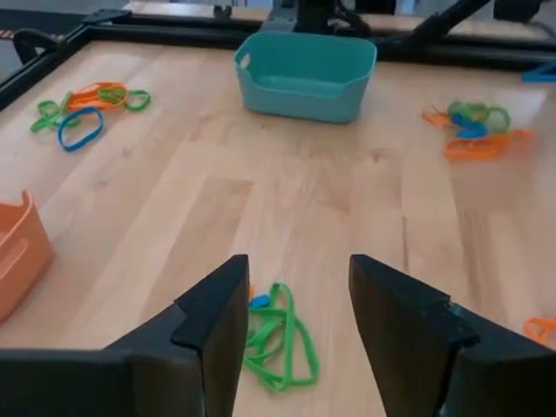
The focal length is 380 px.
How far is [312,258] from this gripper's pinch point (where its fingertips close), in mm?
196

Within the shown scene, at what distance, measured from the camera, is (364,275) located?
0.095 m

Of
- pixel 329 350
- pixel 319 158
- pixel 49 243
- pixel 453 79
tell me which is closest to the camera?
pixel 329 350

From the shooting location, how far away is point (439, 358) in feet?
0.207

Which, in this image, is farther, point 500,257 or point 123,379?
point 500,257

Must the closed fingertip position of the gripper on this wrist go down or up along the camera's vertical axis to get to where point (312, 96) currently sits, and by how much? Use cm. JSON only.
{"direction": "up", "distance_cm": 14.0}

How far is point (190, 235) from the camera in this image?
0.319 meters

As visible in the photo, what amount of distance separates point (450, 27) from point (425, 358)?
1.780 feet

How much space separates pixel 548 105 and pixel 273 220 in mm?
376

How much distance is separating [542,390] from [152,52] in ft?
2.061

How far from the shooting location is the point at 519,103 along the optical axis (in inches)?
18.21

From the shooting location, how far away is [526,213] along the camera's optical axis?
13.26 inches

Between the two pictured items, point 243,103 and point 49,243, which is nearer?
point 49,243

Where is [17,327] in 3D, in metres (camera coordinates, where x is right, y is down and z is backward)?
(-0.187, 0.085, -0.259)

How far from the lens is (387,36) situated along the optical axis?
547 millimetres

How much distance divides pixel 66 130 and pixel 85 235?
0.178 m

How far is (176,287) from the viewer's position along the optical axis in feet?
0.929

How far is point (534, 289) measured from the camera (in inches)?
11.20

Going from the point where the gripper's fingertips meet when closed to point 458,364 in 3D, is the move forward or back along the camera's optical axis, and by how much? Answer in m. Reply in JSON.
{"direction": "back", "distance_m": 0.051}

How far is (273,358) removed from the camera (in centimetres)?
24.5

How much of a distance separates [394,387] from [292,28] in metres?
0.565

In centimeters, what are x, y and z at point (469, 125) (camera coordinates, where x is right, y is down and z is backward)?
(21.0, -9.1, -41.8)

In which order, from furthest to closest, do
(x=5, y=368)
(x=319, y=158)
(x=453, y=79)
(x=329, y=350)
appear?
(x=453, y=79) → (x=319, y=158) → (x=329, y=350) → (x=5, y=368)

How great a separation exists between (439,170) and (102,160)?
0.346 m

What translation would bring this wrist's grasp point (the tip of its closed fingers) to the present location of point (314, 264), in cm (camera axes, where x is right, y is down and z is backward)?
(2.2, 2.5, -19.0)

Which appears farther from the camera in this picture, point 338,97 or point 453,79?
point 453,79

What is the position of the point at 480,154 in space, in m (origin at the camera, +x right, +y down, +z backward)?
(0.206, -0.055, -0.390)
